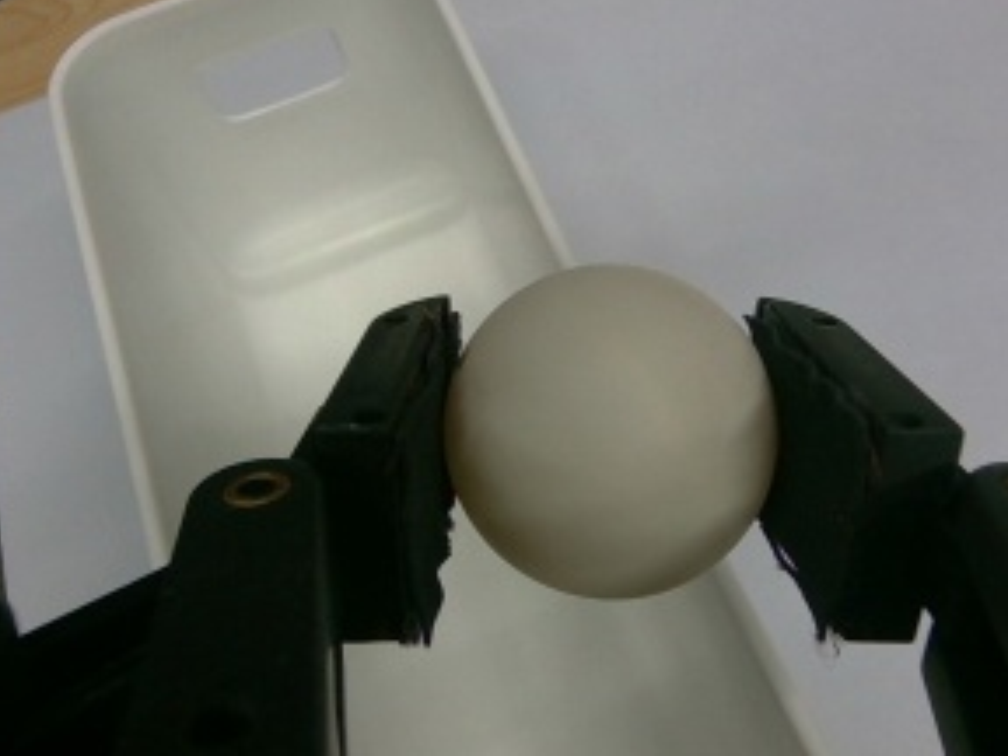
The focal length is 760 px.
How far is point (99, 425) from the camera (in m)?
0.253
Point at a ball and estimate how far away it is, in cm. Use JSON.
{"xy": [610, 432], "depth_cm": 8.4}
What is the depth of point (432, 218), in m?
0.268
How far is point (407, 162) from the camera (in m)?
0.263
